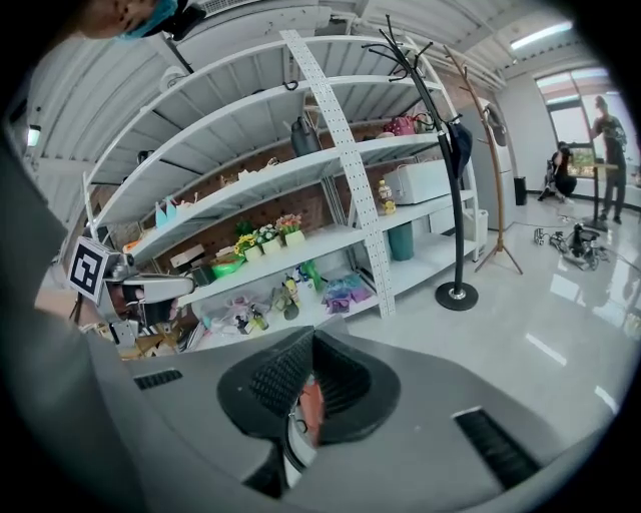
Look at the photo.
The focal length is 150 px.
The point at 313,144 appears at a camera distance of 64.2 cm.
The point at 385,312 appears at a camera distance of 90.8 cm.
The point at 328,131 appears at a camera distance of 109.2 cm.
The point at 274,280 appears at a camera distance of 142.4 cm.
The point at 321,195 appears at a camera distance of 130.1 cm.
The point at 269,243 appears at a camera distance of 94.6 cm.
